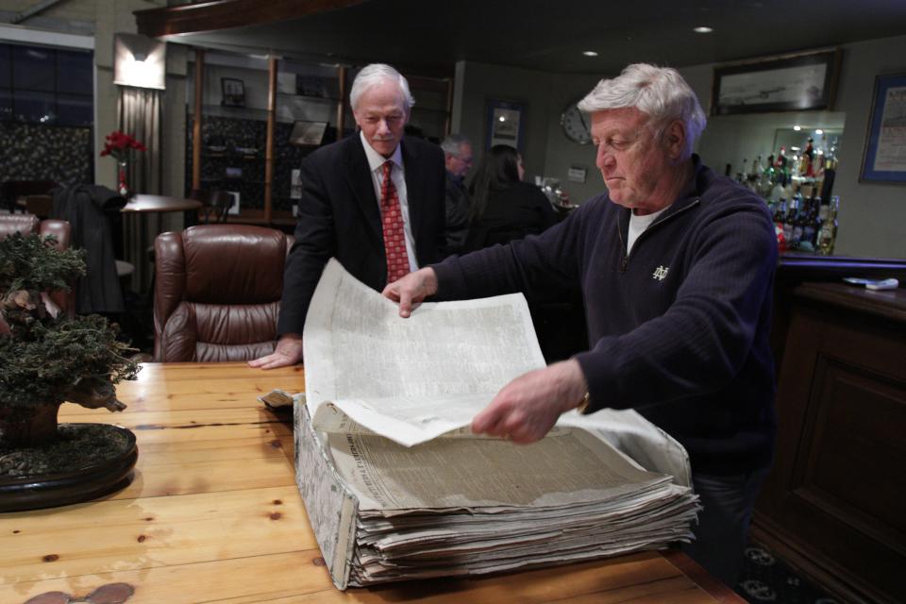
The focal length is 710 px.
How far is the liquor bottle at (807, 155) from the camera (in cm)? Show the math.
Endpoints: (808, 138), (808, 177)
Real size ≈ 29.2 cm
Size in the image = 177 − 138 = 39 px
Depth = focal length × real size / size in the image = 710 × 29.2 / 39 = 531.6 cm
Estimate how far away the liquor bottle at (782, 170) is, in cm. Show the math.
Endpoints: (782, 147), (783, 187)
Real size ≈ 31.5 cm
Size in the image = √((783 − 782)² + (187 − 147)²) = 40 px
Depth = focal length × real size / size in the image = 710 × 31.5 / 40 = 559.1 cm
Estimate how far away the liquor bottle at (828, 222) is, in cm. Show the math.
Endpoints: (832, 197), (825, 255)
Real size ≈ 31.8 cm
Size in the image = √((832 − 825)² + (255 − 197)²) = 58 px
Depth = focal length × real size / size in the image = 710 × 31.8 / 58 = 389.3 cm
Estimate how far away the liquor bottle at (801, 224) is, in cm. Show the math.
Endpoints: (798, 199), (800, 249)
Real size ≈ 28.2 cm
Size in the image = √((800 − 798)² + (249 − 199)²) = 50 px
Depth = focal length × real size / size in the image = 710 × 28.2 / 50 = 400.4 cm
